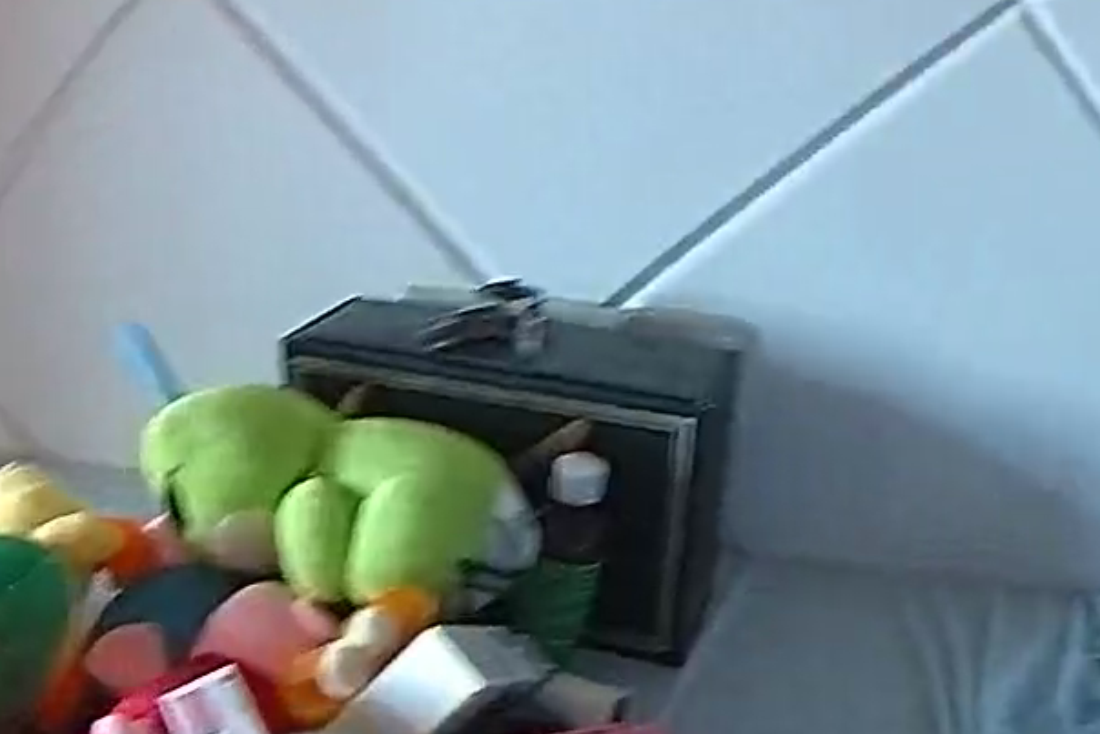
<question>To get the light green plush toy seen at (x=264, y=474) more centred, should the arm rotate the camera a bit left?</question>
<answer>yes</answer>
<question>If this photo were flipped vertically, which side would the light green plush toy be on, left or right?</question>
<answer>left</answer>
